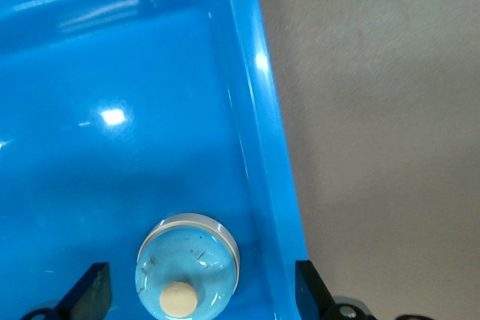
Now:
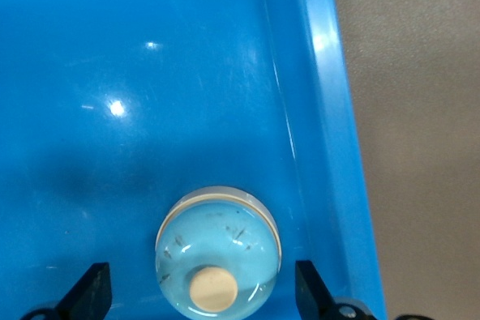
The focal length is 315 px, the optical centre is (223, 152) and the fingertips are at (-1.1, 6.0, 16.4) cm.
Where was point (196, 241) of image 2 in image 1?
[166, 261]
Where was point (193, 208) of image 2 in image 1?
[165, 233]
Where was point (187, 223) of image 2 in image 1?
[160, 246]
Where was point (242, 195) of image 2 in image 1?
[205, 221]
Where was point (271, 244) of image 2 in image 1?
[228, 262]
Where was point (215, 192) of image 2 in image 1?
[184, 219]
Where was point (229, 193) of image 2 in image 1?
[195, 219]
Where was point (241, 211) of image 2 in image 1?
[203, 236]
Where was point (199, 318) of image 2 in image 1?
out of view
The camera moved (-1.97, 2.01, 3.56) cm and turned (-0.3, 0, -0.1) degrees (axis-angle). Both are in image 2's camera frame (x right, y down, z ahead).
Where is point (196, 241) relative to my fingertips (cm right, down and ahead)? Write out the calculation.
In image 1: (166, 261)
Lens distortion: small
Corrected for the turn = (166, 261) rotated by (0.3, 0, 0.1) degrees = (166, 259)
Parallax in x = 166 − 196 = -30 px
Pixels from centre = 166 − 223 = -57 px
Depth = (focal length × move right − pixels from centre × move ahead) ÷ parallax = (315 × (-1.97) − (-57) × 3.56) ÷ (-30) = (-620.55 − (-202.92)) ÷ (-30) = -417.63 ÷ (-30) = 13.9 cm
Right of the camera = (x − centre x) × depth ÷ focal length = (196 − 223) × 13.9 ÷ 315 = -1.2 cm
Down from the camera = (y − centre y) × depth ÷ focal length = (241 − 152) × 13.9 ÷ 315 = 3.9 cm
From the fingertips = (right, down, depth) − fingertips = (-1.2, 3.9, 13.9) − (-1.1, 6.0, 16.4) = (-0.1, -2.1, -2.5) cm
Between the fingers? no
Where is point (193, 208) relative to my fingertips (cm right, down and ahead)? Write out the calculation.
In image 1: (165, 233)
Lens distortion: small
Corrected for the turn = (165, 233) rotated by (0.3, 0, 0.1) degrees = (165, 231)
Parallax in x = 165 − 193 = -28 px
Pixels from centre = 165 − 223 = -58 px
Depth = (focal length × move right − pixels from centre × move ahead) ÷ parallax = (315 × (-1.97) − (-58) × 3.56) ÷ (-28) = (-620.55 − (-206.48)) ÷ (-28) = -414.07 ÷ (-28) = 14.8 cm
Right of the camera = (x − centre x) × depth ÷ focal length = (193 − 223) × 14.8 ÷ 315 = -1.4 cm
Down from the camera = (y − centre y) × depth ÷ focal length = (208 − 152) × 14.8 ÷ 315 = 2.6 cm
From the fingertips = (right, down, depth) − fingertips = (-1.4, 2.6, 14.8) − (-1.1, 6.0, 16.4) = (-0.3, -3.4, -1.6) cm
Between the fingers? no
